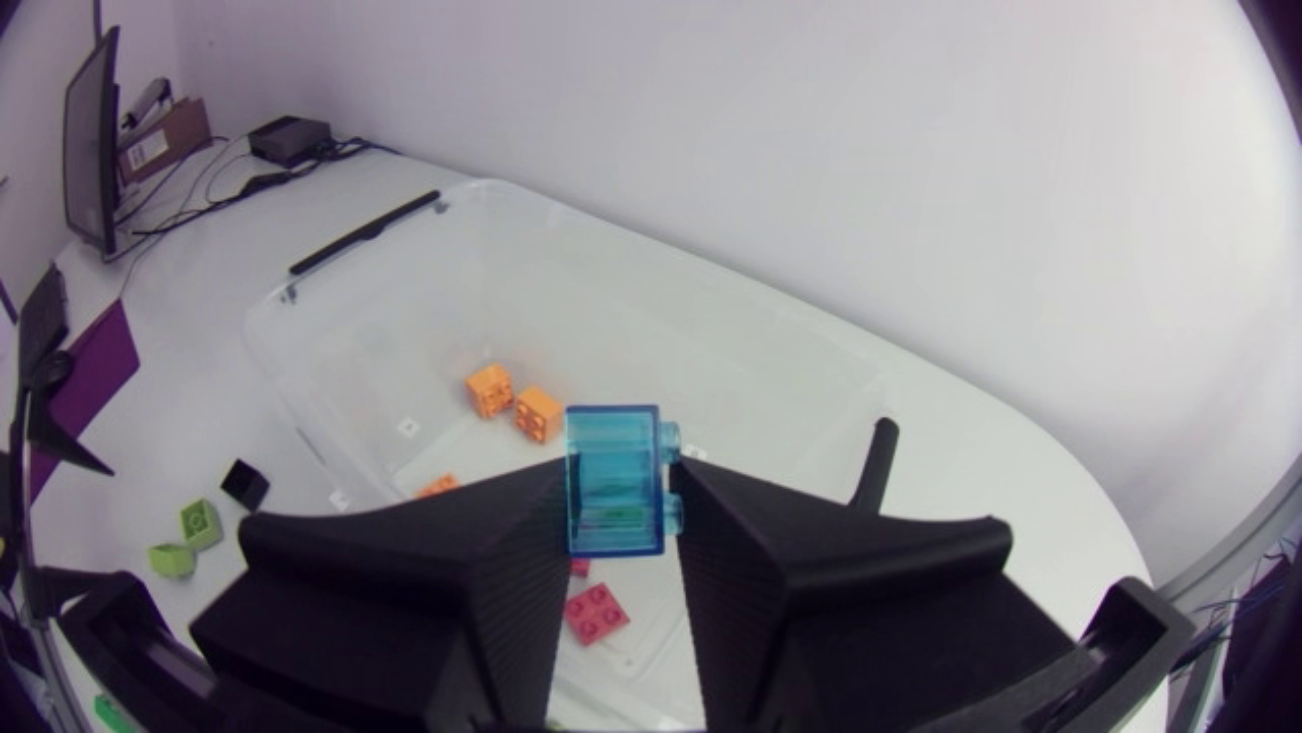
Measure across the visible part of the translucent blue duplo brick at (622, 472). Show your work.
True span ~ 3.3 cm
Endpoints: (620, 406), (625, 557)
Span in the image = sqrt((625 - 620)**2 + (557 - 406)**2) = 151 px
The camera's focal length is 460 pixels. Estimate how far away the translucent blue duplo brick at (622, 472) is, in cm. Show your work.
Distance = focal length * true span / span in the image = 460 * 3.3 / 151 = 10.1 cm
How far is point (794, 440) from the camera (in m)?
0.26
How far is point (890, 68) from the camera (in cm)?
33.9
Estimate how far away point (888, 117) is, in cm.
37.1
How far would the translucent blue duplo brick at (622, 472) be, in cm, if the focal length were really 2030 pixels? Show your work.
Distance = focal length * true span / span in the image = 2030 * 3.3 / 151 = 44.4 cm
